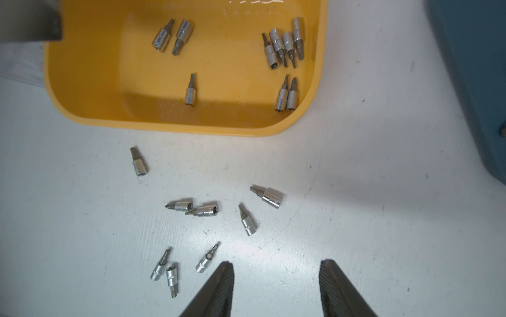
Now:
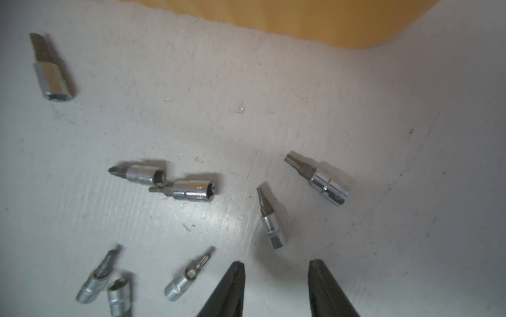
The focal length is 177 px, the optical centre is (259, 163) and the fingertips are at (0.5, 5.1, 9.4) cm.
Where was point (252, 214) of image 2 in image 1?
[237, 220]
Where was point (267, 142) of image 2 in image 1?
[241, 181]
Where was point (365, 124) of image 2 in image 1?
[287, 166]
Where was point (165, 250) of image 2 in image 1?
[194, 247]
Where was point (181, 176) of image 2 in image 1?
[200, 204]
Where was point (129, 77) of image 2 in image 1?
[173, 159]
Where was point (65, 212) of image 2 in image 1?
[143, 232]
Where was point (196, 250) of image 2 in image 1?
[210, 244]
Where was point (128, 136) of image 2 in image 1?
[174, 187]
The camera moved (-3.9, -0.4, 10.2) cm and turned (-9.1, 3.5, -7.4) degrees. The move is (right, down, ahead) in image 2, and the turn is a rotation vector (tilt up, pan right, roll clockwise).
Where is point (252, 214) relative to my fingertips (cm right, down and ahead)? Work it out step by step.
Match in image 1: (237, 220)
Lens distortion: small
Corrected for the turn = (237, 220) rotated by (9.1, -3.5, 7.4) degrees = (222, 187)
Shift in x = 222 - 252 = -30 px
Pixels from centre = 222 - 259 = -37 px
Depth = (focal length · move right - pixels from centre · move ahead) / shift = (177 · (-3.9) - (-37) · 10.2) / (-30) = (-690.3 - (-377.4)) / (-30) = -312.9 / (-30) = 10.4 cm
Right of the camera ≈ -0.4 cm
Down from the camera ≈ 2.8 cm
From the fingertips = (right, down, depth) - fingertips = (-0.4, 2.8, 10.4) - (0.5, 5.1, 9.4) = (-0.9, -2.3, 1.0) cm
Between the fingers? no
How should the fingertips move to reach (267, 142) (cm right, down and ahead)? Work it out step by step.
Match in image 1: (241, 181)
Lens distortion: small
Corrected for the turn = (241, 181) rotated by (9.1, -3.5, 7.4) degrees = (230, 150)
Shift in x = 230 - 267 = -37 px
Pixels from centre = 230 - 259 = -29 px
Depth = (focal length · move right - pixels from centre · move ahead) / shift = (177 · (-3.9) - (-29) · 10.2) / (-37) = (-690.3 - (-295.8)) / (-37) = -394.5 / (-37) = 10.7 cm
Right of the camera ≈ 0.5 cm
Down from the camera ≈ -1.1 cm
From the fingertips = (right, down, depth) - fingertips = (0.5, -1.1, 10.7) - (0.5, 5.1, 9.4) = (0.0, -6.2, 1.3) cm
Between the fingers? no
